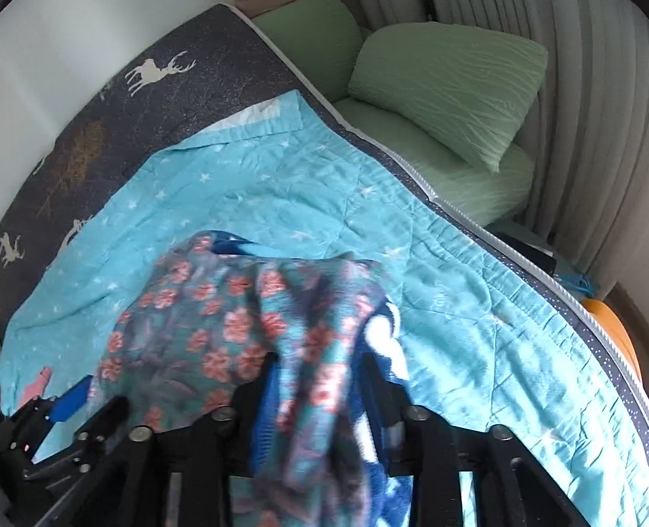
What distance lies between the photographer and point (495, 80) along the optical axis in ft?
1.141

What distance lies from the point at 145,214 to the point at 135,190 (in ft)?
0.316

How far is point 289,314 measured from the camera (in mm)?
134

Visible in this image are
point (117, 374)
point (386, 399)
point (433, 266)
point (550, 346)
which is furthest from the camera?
point (433, 266)

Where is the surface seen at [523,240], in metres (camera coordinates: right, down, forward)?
(0.472, -0.067, 0.554)

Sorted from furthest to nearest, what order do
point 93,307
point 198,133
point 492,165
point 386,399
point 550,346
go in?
point 198,133, point 93,307, point 492,165, point 550,346, point 386,399

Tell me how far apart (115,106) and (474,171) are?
40.28 inches

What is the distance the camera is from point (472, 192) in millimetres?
442

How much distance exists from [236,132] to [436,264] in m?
0.536

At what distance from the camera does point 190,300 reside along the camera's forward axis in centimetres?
17.9

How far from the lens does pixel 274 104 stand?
57.8cm

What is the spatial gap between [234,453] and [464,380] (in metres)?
0.199

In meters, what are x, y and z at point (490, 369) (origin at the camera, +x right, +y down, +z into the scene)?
(0.139, 0.085, 0.195)

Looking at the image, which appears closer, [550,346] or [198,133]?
[550,346]

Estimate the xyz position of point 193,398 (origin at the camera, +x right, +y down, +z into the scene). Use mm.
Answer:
(-69, 70, 125)

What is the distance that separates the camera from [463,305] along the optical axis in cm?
24.7

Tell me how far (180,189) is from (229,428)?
62.5cm

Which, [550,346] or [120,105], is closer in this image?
[550,346]

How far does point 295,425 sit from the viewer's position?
0.092 meters

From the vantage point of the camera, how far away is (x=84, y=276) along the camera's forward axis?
52.1 cm

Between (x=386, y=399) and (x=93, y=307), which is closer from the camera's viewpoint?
(x=386, y=399)

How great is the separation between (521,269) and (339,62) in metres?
0.798

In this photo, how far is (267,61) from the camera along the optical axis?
62.0 cm
